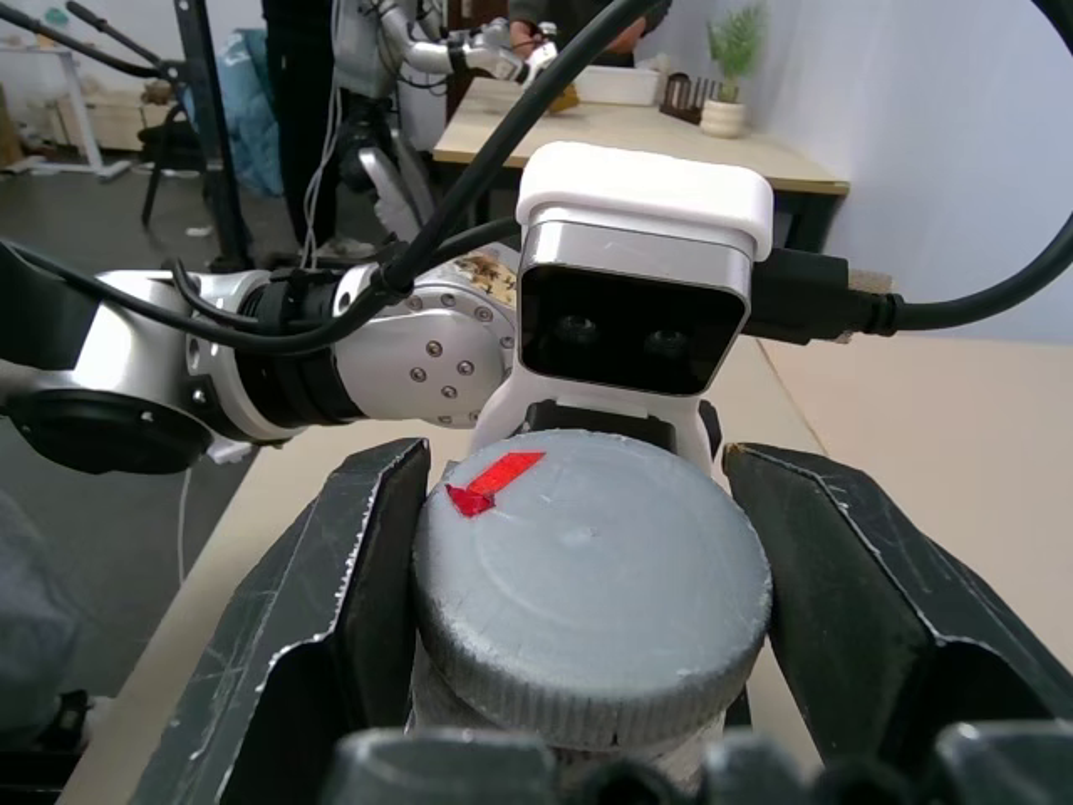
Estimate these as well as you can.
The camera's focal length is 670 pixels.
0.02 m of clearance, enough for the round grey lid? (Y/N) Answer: N
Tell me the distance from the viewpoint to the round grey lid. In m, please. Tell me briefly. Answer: 0.08 m, roughly.
